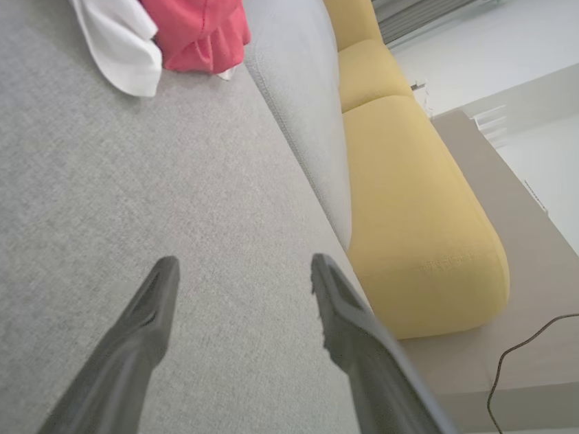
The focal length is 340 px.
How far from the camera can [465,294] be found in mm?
873

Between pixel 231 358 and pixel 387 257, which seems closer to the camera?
pixel 231 358

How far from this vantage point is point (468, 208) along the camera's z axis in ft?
3.139

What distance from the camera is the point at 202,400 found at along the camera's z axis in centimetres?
17.5

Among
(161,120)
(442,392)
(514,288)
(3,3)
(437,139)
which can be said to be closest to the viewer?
(3,3)

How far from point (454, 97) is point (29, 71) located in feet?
7.676

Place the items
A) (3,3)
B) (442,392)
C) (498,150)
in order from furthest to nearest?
(498,150) → (442,392) → (3,3)

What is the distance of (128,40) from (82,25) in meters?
0.022

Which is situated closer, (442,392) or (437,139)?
(442,392)

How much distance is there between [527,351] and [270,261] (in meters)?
0.914

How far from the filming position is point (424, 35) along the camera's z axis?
127.69 inches

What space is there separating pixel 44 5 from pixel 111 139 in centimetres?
6.8

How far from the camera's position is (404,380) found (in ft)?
0.214

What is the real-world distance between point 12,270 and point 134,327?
0.072 metres

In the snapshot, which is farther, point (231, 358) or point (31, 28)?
point (231, 358)

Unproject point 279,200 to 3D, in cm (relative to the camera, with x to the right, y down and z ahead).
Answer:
(-1.1, -1.7, 33.8)

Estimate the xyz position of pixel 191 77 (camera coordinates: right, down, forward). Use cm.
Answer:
(-7.4, -10.6, 25.3)

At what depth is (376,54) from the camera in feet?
7.545

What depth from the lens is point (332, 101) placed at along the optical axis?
111.3 centimetres

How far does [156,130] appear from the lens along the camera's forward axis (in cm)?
19.4

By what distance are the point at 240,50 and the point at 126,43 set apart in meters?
0.135

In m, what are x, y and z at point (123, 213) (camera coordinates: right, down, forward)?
(-0.081, -0.002, 0.156)

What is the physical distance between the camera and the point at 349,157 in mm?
1362
